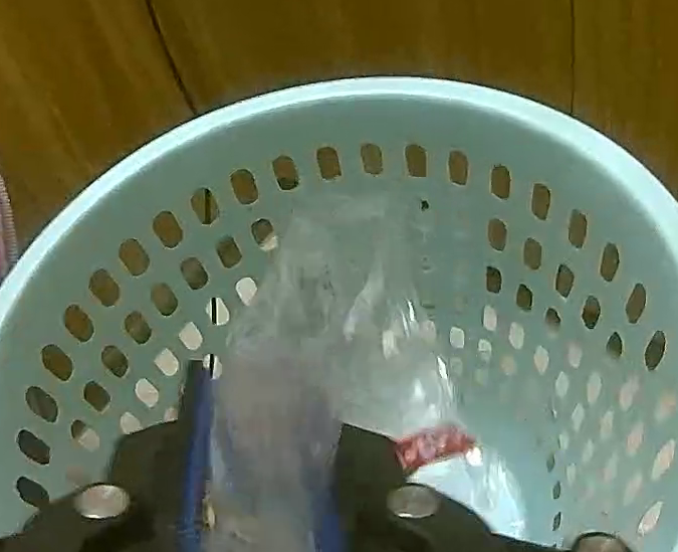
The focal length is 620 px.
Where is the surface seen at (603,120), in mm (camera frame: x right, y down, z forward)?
(266, -148, 562)

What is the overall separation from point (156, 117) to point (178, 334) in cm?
60.1

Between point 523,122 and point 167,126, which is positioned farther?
point 167,126

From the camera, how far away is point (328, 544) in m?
0.078

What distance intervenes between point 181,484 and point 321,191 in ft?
0.746

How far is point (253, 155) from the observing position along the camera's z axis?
0.281 meters

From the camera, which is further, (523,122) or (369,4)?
(369,4)

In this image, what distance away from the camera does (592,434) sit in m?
0.256

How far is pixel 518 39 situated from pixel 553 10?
57 millimetres

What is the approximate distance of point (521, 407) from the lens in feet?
1.081

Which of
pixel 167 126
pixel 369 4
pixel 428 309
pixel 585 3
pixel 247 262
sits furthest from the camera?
pixel 167 126

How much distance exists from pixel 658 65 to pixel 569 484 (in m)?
0.384

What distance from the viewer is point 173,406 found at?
1.044ft

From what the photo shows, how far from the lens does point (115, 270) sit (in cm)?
26.8

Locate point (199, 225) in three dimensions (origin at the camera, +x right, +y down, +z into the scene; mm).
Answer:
(-67, -24, 291)

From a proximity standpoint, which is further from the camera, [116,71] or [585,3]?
[116,71]

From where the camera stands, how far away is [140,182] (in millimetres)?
262

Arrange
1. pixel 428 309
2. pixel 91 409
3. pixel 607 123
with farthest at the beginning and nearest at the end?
pixel 607 123
pixel 428 309
pixel 91 409

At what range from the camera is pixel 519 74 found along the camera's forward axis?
1.937ft

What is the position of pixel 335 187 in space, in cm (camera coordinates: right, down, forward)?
(-0.1, -4.3, 29.8)

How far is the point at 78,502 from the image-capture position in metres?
0.076

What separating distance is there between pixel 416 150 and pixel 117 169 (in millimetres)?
135

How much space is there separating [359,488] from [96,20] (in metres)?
0.760
